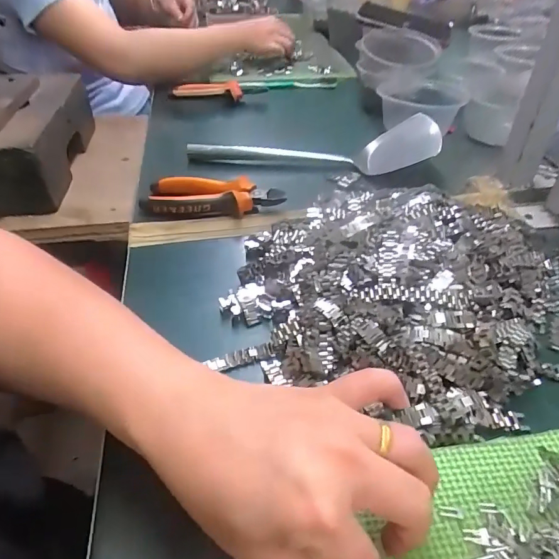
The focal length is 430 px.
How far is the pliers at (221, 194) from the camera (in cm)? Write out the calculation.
Edges: (140, 201), (286, 199)
True span across the line of sight ≈ 15.5 cm
Span in pixels = √((286 − 140)² + (201 − 199)²) = 146 px
Depth = focal length × true span / span in pixels = 430 × 15.5 / 146 = 45.7 cm
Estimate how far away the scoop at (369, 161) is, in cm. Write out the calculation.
Edges: (189, 158), (438, 125)
True span across the line of sight ≈ 30.6 cm
Span in pixels = √((438 − 189)² + (158 − 125)²) = 251 px
Depth = focal length × true span / span in pixels = 430 × 30.6 / 251 = 52.4 cm
